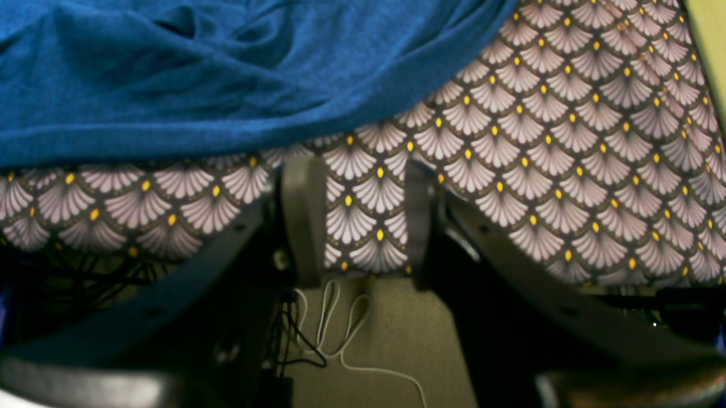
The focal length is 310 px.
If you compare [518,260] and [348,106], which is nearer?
[518,260]

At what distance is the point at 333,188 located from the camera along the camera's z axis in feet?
0.620

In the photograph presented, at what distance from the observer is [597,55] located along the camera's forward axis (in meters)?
0.228

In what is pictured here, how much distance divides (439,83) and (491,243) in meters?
0.163

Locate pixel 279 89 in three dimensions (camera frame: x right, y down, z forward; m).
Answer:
(-0.051, -0.071, 0.191)

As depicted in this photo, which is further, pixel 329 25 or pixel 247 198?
pixel 329 25

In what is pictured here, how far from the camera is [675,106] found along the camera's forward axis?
22.2cm

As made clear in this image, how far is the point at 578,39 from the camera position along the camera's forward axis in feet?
0.758

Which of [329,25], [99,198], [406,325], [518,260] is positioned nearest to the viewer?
[518,260]

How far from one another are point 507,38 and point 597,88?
0.074 meters

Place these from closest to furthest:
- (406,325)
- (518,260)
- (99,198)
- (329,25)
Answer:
1. (518,260)
2. (99,198)
3. (329,25)
4. (406,325)

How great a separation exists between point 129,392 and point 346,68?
0.208m

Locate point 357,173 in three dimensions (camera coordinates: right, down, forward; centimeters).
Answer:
(-0.4, -2.0, 19.3)

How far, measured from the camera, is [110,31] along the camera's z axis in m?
0.180

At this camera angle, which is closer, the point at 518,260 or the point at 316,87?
the point at 518,260

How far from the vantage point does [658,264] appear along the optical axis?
0.190 m

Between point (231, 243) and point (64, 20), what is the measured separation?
0.222 m

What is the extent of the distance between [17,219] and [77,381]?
199 millimetres

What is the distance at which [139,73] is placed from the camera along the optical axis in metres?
0.184

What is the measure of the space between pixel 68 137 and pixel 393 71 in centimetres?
19.1

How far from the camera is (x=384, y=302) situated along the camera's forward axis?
0.847 metres

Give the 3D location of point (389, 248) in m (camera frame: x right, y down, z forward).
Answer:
(0.015, 0.026, 0.181)

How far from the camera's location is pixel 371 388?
787mm
